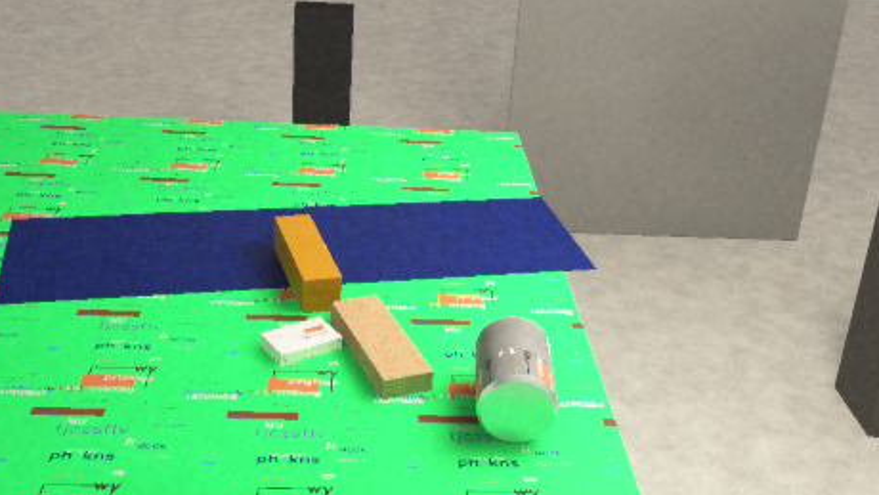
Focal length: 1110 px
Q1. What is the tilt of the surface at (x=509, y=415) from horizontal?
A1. 90°

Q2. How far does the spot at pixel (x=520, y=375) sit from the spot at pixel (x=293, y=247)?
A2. 368 millimetres

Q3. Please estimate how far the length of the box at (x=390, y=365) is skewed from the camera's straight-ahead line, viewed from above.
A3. 25°

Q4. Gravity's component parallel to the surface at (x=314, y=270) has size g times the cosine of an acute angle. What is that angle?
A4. 88°

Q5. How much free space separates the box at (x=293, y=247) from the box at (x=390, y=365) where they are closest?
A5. 16 millimetres

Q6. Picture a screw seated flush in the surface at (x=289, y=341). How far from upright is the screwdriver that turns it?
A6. 1°

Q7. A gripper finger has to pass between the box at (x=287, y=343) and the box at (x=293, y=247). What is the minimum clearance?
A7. 30 millimetres

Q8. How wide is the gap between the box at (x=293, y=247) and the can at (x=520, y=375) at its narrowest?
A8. 183 millimetres

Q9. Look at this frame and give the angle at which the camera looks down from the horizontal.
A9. 27°

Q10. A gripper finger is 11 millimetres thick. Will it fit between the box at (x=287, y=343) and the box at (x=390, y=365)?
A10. no

